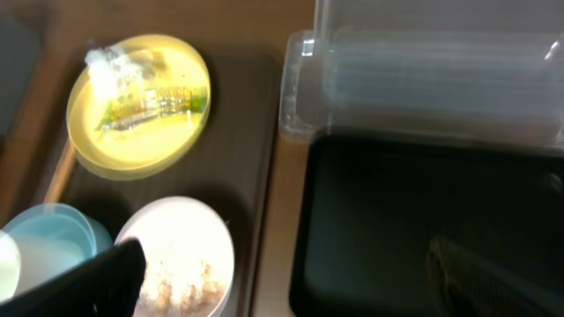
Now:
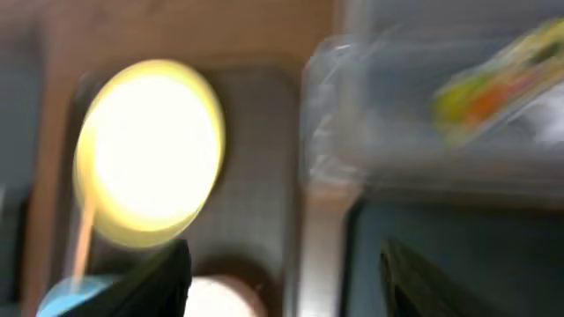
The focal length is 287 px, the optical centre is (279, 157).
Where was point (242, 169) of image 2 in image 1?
[224, 121]
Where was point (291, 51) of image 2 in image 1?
[272, 38]
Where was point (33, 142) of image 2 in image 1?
[19, 93]
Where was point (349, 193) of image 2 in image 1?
[312, 140]
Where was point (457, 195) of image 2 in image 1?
[392, 142]
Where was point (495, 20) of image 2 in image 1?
[414, 28]
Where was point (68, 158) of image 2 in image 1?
[54, 108]
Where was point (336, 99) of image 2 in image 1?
[305, 72]
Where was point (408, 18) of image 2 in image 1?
[359, 22]
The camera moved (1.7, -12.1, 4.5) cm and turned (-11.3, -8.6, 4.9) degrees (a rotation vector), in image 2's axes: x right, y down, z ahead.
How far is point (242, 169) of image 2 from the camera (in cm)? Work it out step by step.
Match in image 1: (224, 121)
Lens distortion: small
Without the rotation = (224, 121) rotated by (11.3, 8.6, -4.9) degrees = (261, 66)
Parallax in y = 66 − 169 = -103 px
Pixels from centre = 66 − 157 = -91 px
Depth = (focal length × move down − pixels from centre × move ahead) ÷ parallax = (287 × (-12.1) − (-91) × 4.5) ÷ (-103) = (-3472.7 − (-409.5)) ÷ (-103) = -3063.2 ÷ (-103) = 29.7 cm
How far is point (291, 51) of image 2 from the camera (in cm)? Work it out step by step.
Match in image 1: (272, 38)
Lens distortion: small
Without the rotation = (272, 38) rotated by (11.3, 8.6, -4.9) degrees = (303, -37)
Parallax in y = -37 − 51 = -88 px
Pixels from centre = -37 − 157 = -194 px
Depth = (focal length × move down − pixels from centre × move ahead) ÷ parallax = (287 × (-12.1) − (-194) × 4.5) ÷ (-88) = (-3472.7 − (-873)) ÷ (-88) = -2599.7 ÷ (-88) = 29.5 cm
